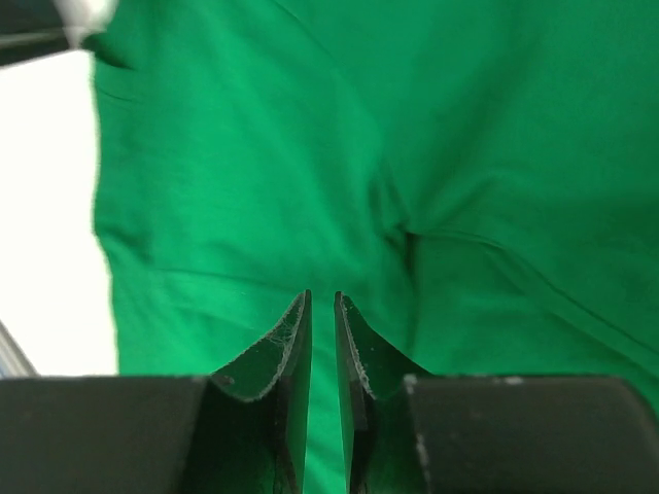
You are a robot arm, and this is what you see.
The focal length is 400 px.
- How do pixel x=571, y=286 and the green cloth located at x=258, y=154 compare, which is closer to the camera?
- pixel x=571, y=286
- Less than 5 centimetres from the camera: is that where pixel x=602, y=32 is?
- nope
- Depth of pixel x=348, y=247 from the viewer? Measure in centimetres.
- 16.6 centimetres
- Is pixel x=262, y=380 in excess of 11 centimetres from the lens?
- nope
